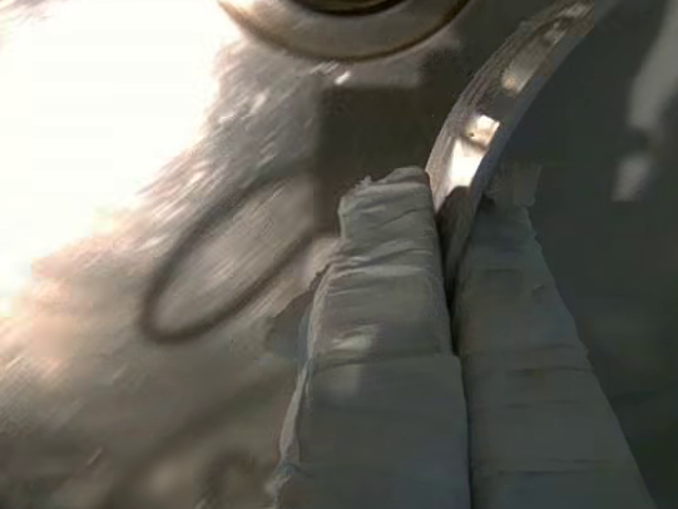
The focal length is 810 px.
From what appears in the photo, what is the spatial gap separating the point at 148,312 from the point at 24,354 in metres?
0.05

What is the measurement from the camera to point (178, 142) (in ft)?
1.02

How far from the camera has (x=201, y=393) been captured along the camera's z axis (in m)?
0.34

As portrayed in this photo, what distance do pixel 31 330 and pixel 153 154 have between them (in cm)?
8.7

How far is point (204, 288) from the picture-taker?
0.33 m

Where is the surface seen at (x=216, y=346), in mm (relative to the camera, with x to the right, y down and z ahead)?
(-50, 38, 336)

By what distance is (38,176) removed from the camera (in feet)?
1.02

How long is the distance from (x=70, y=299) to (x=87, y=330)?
0.048 ft

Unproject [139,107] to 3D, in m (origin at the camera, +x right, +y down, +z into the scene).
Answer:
(-0.075, -0.055, 0.306)

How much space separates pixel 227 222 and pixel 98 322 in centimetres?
6.7

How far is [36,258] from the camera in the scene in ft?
1.04

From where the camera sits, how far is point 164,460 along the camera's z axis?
35.1cm

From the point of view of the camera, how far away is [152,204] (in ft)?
1.04

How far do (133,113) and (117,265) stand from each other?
6.0 centimetres

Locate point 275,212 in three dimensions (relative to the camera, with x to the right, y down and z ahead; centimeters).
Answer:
(-2.5, -1.6, 32.0)

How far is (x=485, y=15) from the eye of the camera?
301 mm

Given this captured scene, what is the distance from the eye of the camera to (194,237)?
1.054 ft
